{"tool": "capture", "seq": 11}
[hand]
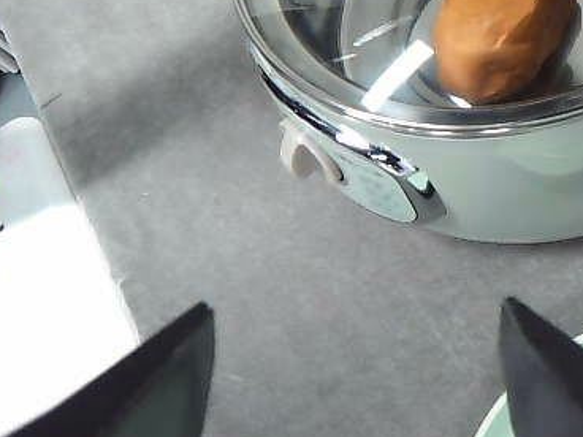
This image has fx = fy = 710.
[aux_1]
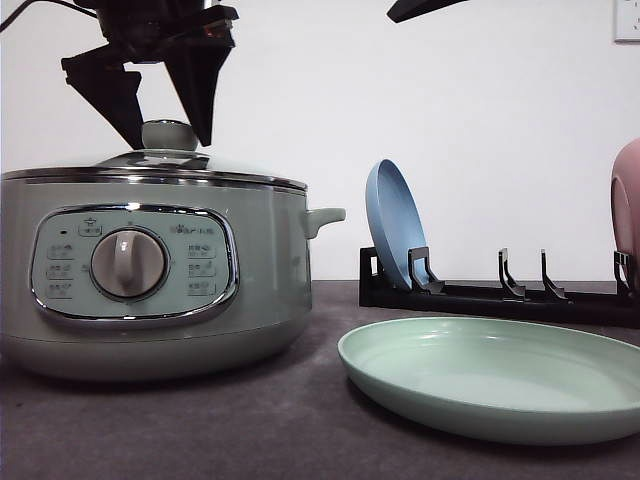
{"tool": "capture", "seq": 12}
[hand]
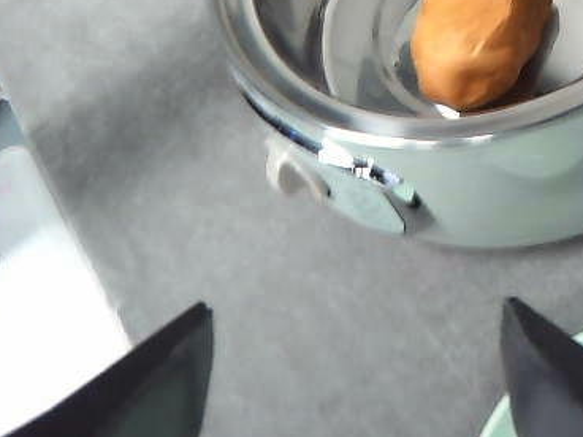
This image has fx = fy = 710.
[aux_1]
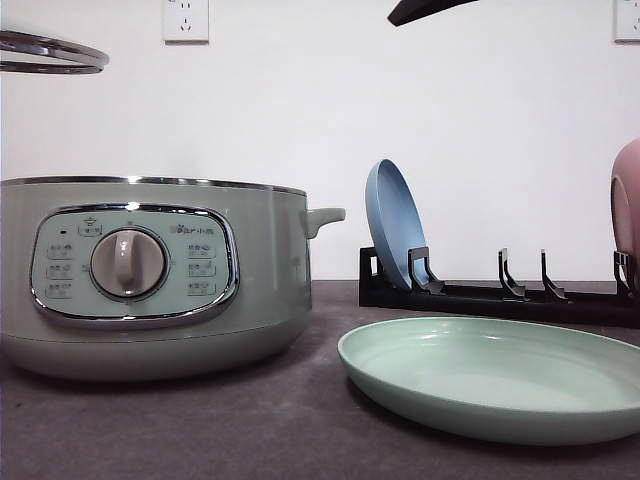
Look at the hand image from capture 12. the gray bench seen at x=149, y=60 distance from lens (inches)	20
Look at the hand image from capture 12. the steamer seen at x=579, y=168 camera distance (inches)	11
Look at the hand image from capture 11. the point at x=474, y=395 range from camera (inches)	14
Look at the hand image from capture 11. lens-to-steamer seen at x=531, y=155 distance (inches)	10
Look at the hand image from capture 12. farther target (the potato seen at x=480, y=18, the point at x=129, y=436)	potato seen at x=480, y=18
